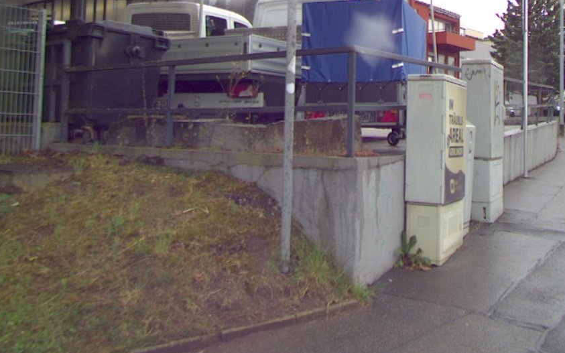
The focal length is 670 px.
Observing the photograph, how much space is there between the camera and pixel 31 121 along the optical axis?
22.8 ft

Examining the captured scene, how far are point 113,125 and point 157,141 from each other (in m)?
0.58

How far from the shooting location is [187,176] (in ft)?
17.1

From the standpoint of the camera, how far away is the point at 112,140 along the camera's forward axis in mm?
6532

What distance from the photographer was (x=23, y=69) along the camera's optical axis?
7480 millimetres

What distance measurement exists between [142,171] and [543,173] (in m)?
7.94

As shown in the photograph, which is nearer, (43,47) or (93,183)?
(93,183)

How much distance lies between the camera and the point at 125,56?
6.83 metres

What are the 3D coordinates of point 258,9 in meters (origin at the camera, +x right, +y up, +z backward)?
(-0.40, 2.65, -10.72)

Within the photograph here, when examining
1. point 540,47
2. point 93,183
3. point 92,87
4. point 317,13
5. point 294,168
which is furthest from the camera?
point 540,47

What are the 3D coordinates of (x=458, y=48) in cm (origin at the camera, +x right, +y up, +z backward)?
(1511, 1053, -5564)

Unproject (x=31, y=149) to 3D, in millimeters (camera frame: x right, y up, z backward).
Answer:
(-2459, 273, -6649)

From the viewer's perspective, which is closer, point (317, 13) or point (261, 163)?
point (261, 163)

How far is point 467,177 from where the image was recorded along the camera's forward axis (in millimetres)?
5674

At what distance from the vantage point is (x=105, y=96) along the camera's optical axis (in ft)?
22.1

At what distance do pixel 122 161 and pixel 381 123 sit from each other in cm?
274

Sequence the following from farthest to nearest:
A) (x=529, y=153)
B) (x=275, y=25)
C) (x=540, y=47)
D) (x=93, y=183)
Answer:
(x=540, y=47)
(x=529, y=153)
(x=275, y=25)
(x=93, y=183)

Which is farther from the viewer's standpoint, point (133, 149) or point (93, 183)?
point (133, 149)

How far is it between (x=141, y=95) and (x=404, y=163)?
3140mm

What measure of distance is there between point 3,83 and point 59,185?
1.73m

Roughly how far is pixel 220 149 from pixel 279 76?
8.68 ft

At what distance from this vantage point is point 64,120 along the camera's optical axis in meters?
6.69

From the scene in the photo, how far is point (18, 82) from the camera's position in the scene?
24.6ft
